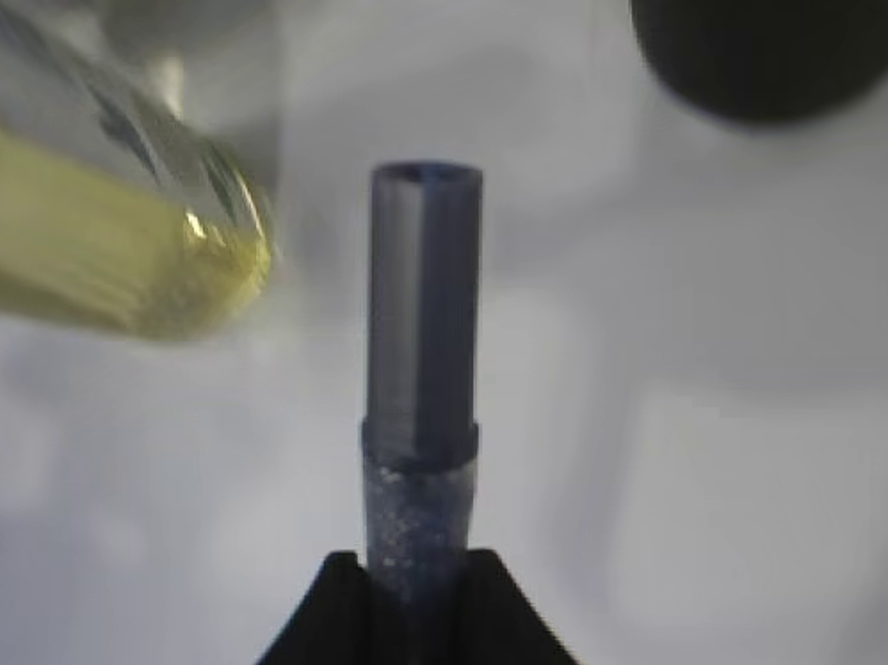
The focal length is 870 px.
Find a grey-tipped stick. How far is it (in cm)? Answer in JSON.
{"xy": [424, 203], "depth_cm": 8.9}
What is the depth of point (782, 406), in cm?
24.1
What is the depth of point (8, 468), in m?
0.33
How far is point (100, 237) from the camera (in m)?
0.22
